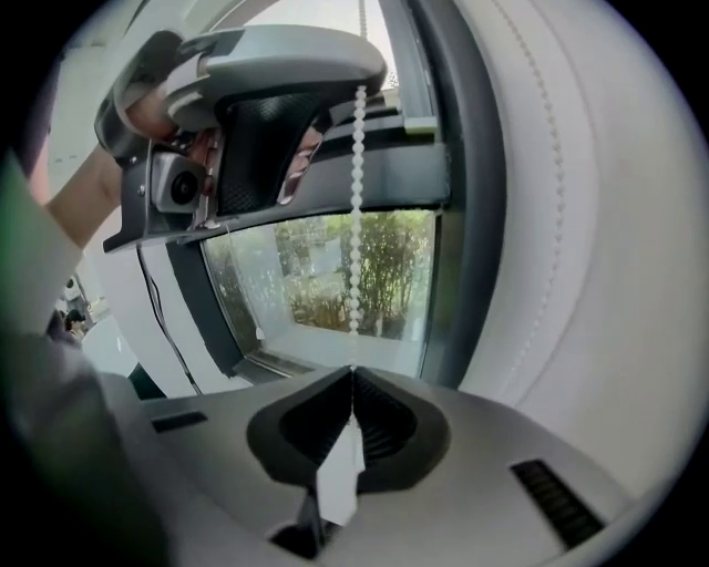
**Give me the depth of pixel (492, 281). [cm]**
12.3 centimeters.

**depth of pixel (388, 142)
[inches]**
6.0 inches.

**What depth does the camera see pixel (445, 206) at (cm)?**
17.5 centimeters.

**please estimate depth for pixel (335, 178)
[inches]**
7.3 inches.

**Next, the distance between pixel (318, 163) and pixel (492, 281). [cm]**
23.3 centimeters.

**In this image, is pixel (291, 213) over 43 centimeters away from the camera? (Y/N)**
N.

